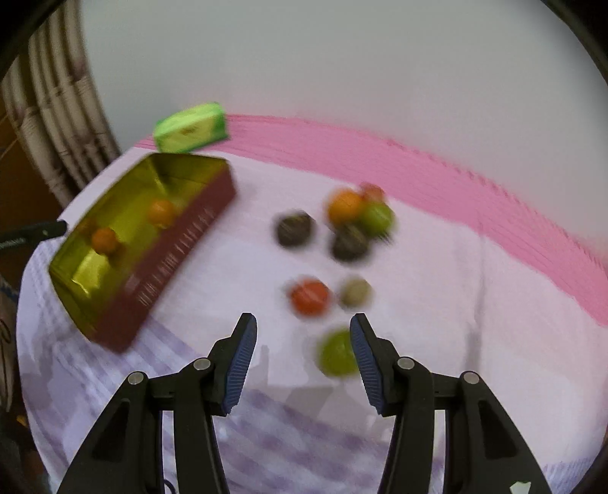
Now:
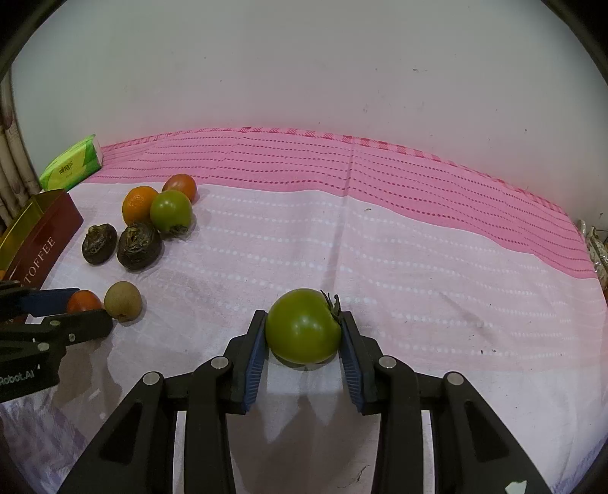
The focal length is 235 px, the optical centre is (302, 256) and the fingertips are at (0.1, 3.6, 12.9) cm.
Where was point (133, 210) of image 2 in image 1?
[346, 212]
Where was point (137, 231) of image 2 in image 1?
[360, 234]
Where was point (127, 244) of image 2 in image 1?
[355, 244]
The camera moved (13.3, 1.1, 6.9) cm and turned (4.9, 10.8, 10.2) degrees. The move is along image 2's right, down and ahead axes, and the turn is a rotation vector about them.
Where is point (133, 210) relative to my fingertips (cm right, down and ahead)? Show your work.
In image 1: (346, 212)
Lens distortion: too large to triangulate
Depth ~ 15.2 cm
Right of the camera ~ -13.8 cm
Down from the camera ~ -3.7 cm
From the fingertips = (right, down, depth) - fingertips = (-13.8, -3.7, 15.2) - (0.1, 3.6, 12.9) = (-13.9, -7.3, 2.3) cm
Between the fingers? no
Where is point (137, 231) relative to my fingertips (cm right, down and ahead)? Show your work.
In image 1: (360, 234)
Lens distortion: too large to triangulate
Depth ~ 14.1 cm
Right of the camera ~ -12.1 cm
Down from the camera ~ -1.8 cm
From the fingertips = (right, down, depth) - fingertips = (-12.1, -1.8, 14.1) - (0.1, 3.6, 12.9) = (-12.2, -5.4, 1.2) cm
Between the fingers? no
